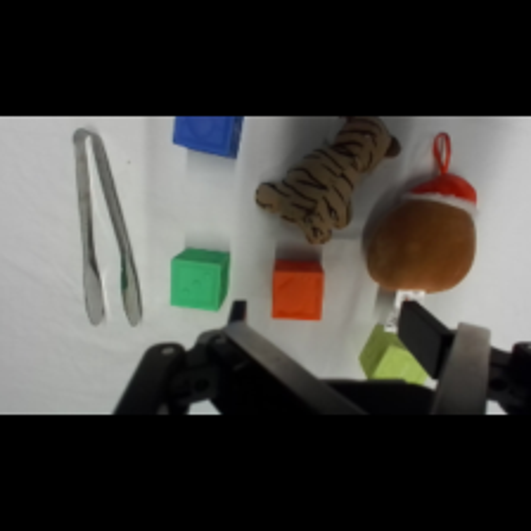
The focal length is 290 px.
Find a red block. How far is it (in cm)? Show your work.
Location: (297, 290)
Endpoints: (273, 290), (323, 290)
Size in pixels = 323 - 273 = 50 px
Physical size ≈ 5.3 cm
Depth = focal length × physical size / size in pixels = 290 × 5.3 / 50 = 30.7 cm
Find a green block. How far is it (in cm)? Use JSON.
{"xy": [200, 278], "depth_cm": 31.4}
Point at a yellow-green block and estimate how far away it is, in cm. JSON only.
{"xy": [392, 356], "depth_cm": 32.8}
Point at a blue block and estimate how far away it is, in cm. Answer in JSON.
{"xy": [209, 133], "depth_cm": 27.5}
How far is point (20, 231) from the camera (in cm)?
36.4
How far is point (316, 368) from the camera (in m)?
0.39
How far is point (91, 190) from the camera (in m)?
0.34
